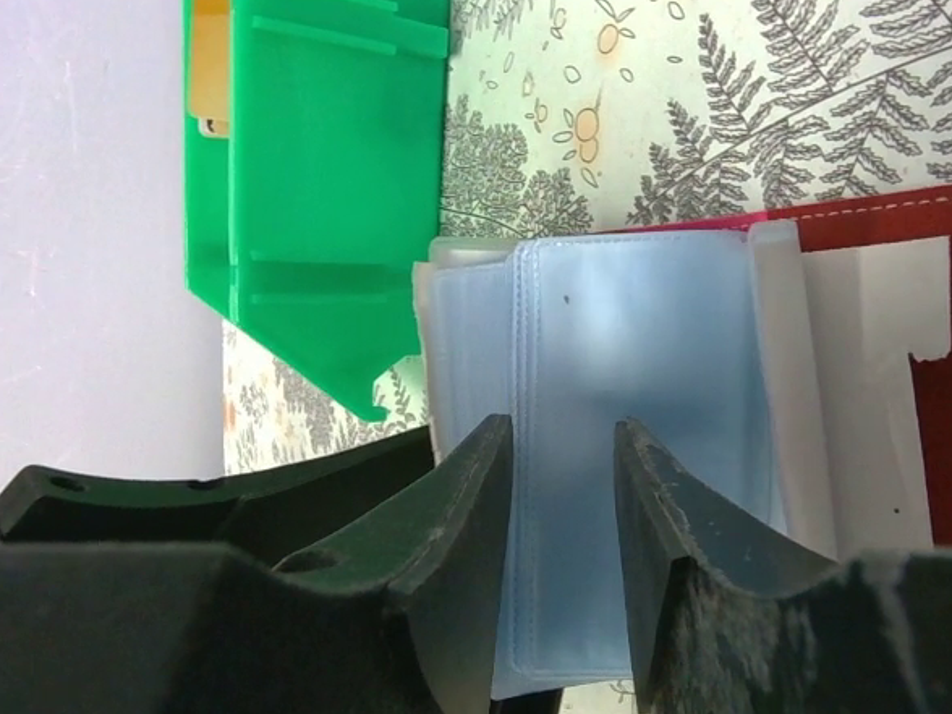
What is the projected distance from the fingertips to the green plastic bin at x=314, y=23 along the approach direction, in millimeters? Answer: ~151 mm
Gripper aimed at the green plastic bin, within 39 mm? Reply YES or NO. Answer: NO
